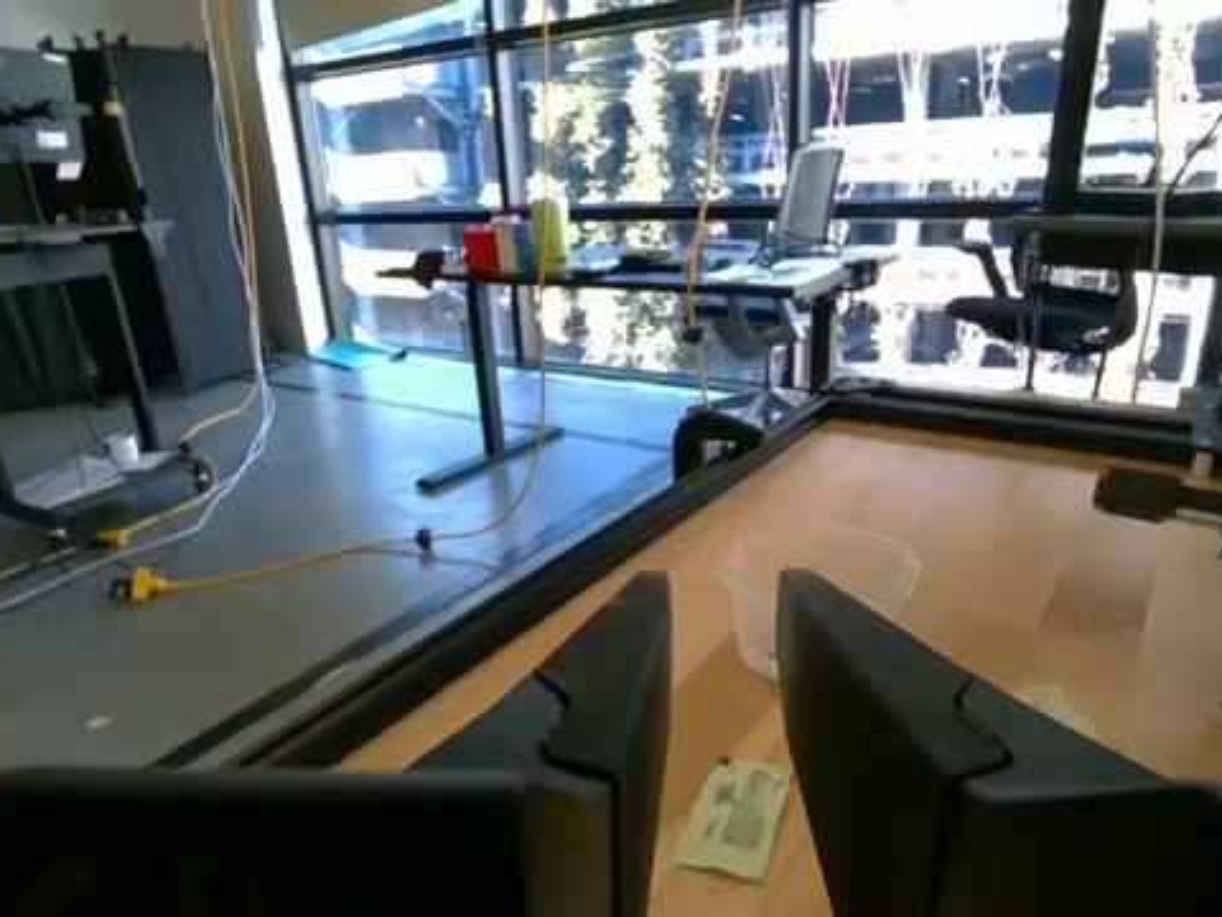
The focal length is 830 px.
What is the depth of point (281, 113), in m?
4.282
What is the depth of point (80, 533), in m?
2.558
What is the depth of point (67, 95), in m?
2.565
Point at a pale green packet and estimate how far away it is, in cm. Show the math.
Location: (724, 841)
Edges: (695, 805), (774, 827)
Span in the image = sqrt((774 - 695)^2 + (827 - 805)^2) = 82 px
Physical span: about 3.2 cm
Distance = focal length * physical span / span in the image = 830 * 3.2 / 82 = 32.4 cm
